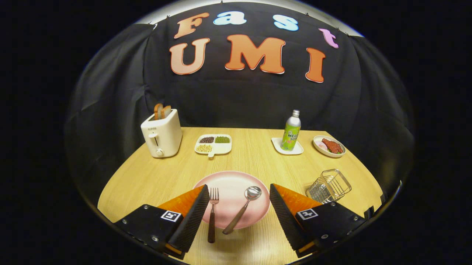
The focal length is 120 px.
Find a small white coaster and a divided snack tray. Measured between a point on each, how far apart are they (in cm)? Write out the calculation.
Small white coaster: at (294, 151), depth: about 47.5 cm
Divided snack tray: at (214, 144), depth: about 49.6 cm
Difference across the image: about 34.1 cm
Depth difference = 49.6 - 47.5 = 2.1 cm
Straight-line distance = sqrt(difference across the image^2 + depth difference^2) = sqrt(34.1^2 + 2.1^2) = 34.2 cm
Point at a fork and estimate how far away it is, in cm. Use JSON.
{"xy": [212, 215], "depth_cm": 21.0}
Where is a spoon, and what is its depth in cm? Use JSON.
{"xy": [243, 207], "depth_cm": 24.5}
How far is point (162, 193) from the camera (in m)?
0.26
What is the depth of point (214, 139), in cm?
53.6
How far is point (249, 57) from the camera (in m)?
0.54
